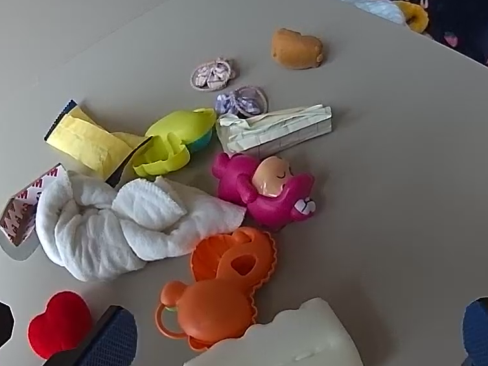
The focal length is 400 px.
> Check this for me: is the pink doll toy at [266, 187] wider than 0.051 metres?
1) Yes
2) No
2
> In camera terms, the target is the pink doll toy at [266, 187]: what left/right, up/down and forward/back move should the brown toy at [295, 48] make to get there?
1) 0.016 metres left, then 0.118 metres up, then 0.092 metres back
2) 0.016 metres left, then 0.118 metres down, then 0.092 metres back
2
